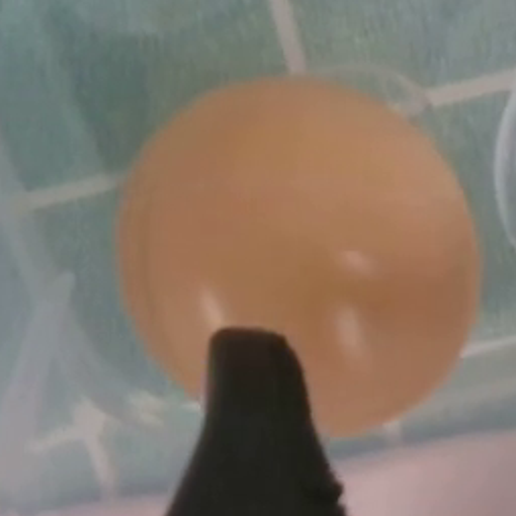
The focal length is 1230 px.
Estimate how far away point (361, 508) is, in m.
0.196
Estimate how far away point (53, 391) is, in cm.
20.0
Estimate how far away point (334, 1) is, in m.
0.168
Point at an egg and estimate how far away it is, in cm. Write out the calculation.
Pixel: (290, 209)
Edge pixels: (122, 198), (478, 301)
Size in pixels = √((478 - 122)² + (301 - 198)²) = 371 px
Real size ≈ 4.4 cm
Distance = focal length · real size / size in pixels = 1230 · 4.4 / 371 = 14.6 cm
